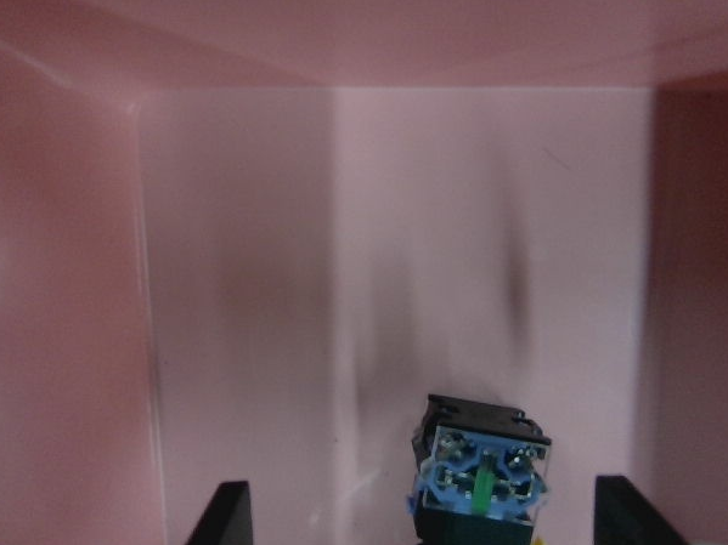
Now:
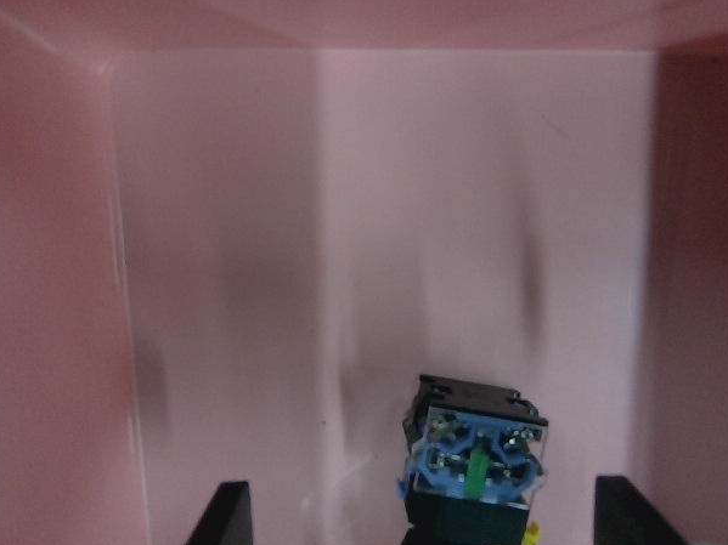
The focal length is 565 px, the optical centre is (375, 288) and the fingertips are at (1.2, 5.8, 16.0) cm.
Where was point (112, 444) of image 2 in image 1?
[130, 446]
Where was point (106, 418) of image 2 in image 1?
[126, 420]
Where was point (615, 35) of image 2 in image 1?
[613, 74]
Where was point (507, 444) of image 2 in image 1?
[512, 462]
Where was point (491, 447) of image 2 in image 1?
[497, 465]
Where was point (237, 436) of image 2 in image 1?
[250, 447]
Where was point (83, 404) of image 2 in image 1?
[107, 408]
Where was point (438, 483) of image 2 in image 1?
[446, 500]
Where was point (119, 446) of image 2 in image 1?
[138, 447]
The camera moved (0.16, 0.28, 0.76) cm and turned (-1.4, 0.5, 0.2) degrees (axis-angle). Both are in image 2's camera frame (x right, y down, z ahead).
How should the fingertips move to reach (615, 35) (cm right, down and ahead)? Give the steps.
Match in image 1: (613, 74)
Lens distortion: small
With the camera's turn undone = (613, 74) rotated by (1.4, -0.5, -0.2) degrees = (609, 58)
Disparity in y = 58 - 35 = 23 px
Pixels from centre = 58 - 288 = -230 px
Depth = (focal length * move down - pixels from centre * move ahead) / disparity = (565 * 0.28 - (-230) * 0.76) / 23 = (158.2 - (-174.8)) / 23 = 333 / 23 = 14.5 cm
Right of the camera = (x - centre x) * depth / focal length = (615 - 375) * 14.5 / 565 = 6.2 cm
Down from the camera = (y - centre y) * depth / focal length = (35 - 288) * 14.5 / 565 = -6.5 cm
From the fingertips = (right, down, depth) - fingertips = (6.2, -6.5, 14.5) - (1.2, 5.8, 16.0) = (5.0, -12.3, -1.5) cm
Between the fingers? no
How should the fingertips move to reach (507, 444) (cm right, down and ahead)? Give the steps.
Match in image 1: (512, 462)
Lens distortion: small
With the camera's turn undone = (512, 462) rotated by (1.4, -0.5, -0.2) degrees = (506, 446)
Disparity in y = 446 - 444 = 2 px, too small to triangulate
Depth ≈ 15.3 cm
Right of the camera = (x - centre x) * depth / focal length = (507 - 375) * 15.3 / 565 = 3.6 cm
Down from the camera = (y - centre y) * depth / focal length = (444 - 288) * 15.3 / 565 = 4.2 cm
From the fingertips = (right, down, depth) - fingertips = (3.6, 4.2, 15.3) - (1.2, 5.8, 16.0) = (2.4, -1.6, -0.7) cm
Between the fingers? maybe
